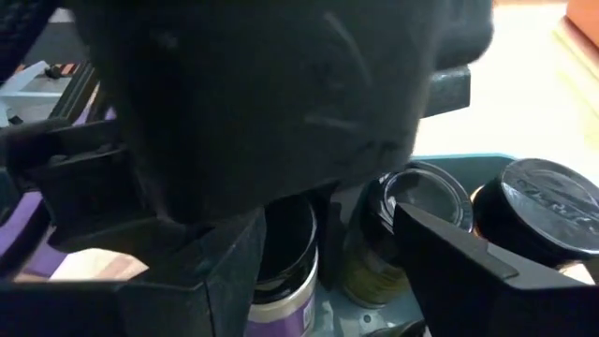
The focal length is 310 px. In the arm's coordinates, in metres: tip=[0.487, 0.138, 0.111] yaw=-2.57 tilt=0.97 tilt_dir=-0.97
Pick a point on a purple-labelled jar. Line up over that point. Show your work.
Purple-labelled jar: pixel (285, 272)
Going straight down, the gripper lands at: (327, 238)
Gap right in the picture ≈ -0.015 m
Gap up in the picture ≈ -0.018 m
Picture right, in the arm's axes = (cos(yaw), sin(yaw)) = (cos(-2.57), sin(-2.57)) = (-0.841, -0.541)
Picture up, in the arm's axes = (-sin(yaw), cos(yaw)) = (0.541, -0.841)
Move = gap right * picture right + gap up * picture up = -0.015 * (-0.841, -0.541) + (-0.018) * (0.541, -0.841) = (0.003, 0.023) m
Target = tip + move = (0.487, 0.138) + (0.003, 0.023) = (0.490, 0.161) m
Distance to move = sqrt(0.003^2 + 0.023^2) = 0.023 m
Lined up to begin with (within 0.02 m)? 0.023 >= 0.02, so no
